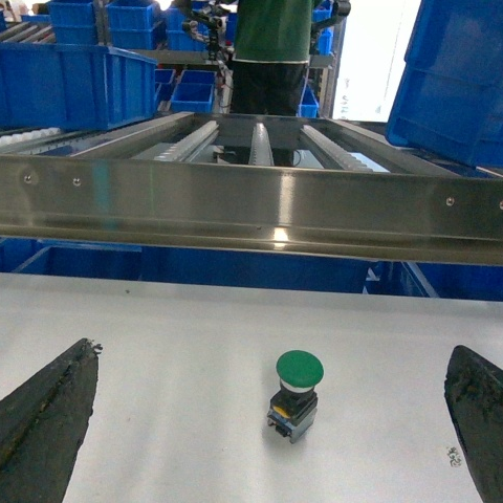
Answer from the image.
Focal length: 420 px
The green button lies to the gripper's right.
The up/down move of the end effector in its own frame that lines it up with the green button is 7.5 inches down.
Projected onto the approach axis, the distance from the fingertips to the green button comes to 6.2 inches.
